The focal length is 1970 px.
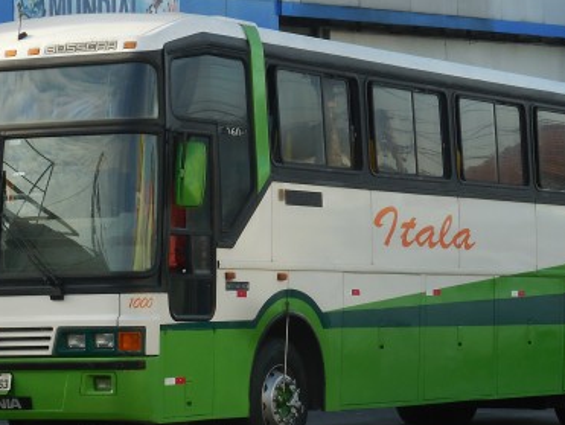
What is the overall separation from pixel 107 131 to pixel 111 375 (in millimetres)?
1865

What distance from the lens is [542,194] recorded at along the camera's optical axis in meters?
20.8

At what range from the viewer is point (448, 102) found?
62.8 ft

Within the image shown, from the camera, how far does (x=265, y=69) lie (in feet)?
53.8

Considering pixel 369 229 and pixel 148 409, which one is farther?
pixel 369 229

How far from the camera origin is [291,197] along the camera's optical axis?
1655 cm

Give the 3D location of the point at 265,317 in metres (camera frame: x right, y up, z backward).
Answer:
(-0.14, -0.86, -16.12)

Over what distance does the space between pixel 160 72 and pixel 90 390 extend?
250cm

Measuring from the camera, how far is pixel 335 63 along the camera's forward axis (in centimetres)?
1742

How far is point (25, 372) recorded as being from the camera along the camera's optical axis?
593 inches

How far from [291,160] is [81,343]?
274 centimetres

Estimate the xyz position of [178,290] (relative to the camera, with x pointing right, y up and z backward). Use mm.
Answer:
(-792, -594, -15079)

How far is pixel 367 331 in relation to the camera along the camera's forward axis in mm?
17643

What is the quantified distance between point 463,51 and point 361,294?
18450 millimetres

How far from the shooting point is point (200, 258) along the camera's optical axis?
15.3 meters

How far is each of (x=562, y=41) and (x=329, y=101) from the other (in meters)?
22.1

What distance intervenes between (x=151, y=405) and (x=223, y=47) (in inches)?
119

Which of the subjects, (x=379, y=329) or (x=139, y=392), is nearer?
(x=139, y=392)

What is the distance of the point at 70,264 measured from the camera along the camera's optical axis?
49.3ft

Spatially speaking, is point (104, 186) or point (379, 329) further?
point (379, 329)

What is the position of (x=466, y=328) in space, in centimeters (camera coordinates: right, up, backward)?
(181, -114, -1937)
